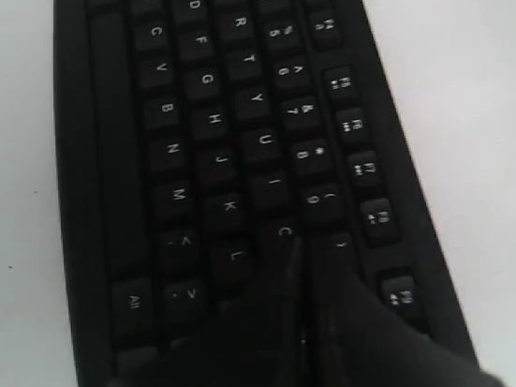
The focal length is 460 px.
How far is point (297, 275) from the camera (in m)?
0.094
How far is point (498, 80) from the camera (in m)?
0.207
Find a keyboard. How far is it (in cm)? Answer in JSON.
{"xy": [229, 128], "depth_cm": 18.9}
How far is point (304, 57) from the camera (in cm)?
19.6
